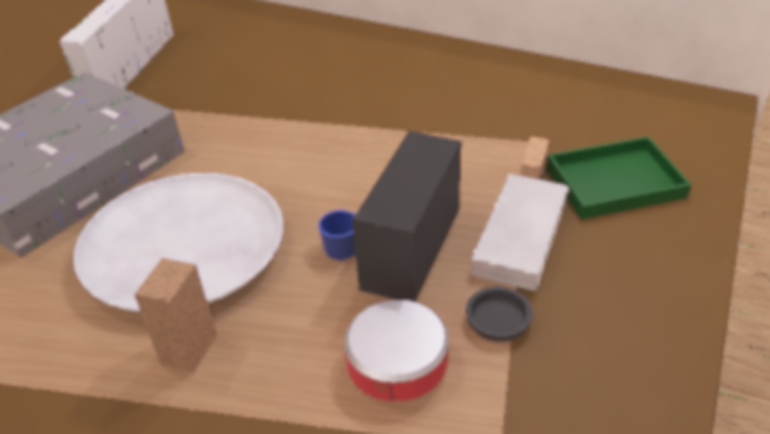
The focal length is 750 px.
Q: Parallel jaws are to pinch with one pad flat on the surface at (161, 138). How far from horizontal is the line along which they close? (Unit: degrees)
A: 0
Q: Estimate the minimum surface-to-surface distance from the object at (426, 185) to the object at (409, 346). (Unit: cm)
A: 2
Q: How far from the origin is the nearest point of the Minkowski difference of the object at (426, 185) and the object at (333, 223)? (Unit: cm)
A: 2
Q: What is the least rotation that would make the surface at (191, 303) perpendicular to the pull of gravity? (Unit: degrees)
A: 90
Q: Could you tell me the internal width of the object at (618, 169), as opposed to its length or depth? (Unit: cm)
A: 9
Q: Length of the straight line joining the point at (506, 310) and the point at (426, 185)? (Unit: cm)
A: 13
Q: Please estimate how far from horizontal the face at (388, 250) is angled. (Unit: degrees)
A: 90
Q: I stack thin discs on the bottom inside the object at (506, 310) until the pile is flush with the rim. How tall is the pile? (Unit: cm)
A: 1
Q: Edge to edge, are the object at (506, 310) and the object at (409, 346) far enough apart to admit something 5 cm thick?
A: Nope.
